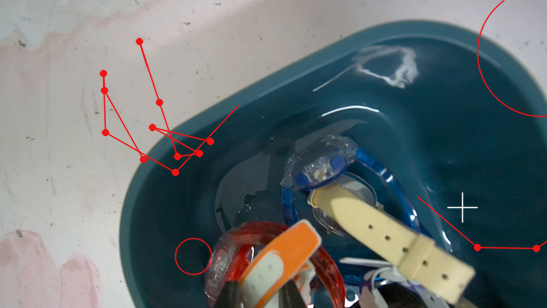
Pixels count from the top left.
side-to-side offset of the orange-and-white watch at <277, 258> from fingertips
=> 0.007 m to the right
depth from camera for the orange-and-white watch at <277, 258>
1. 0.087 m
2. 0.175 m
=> 1
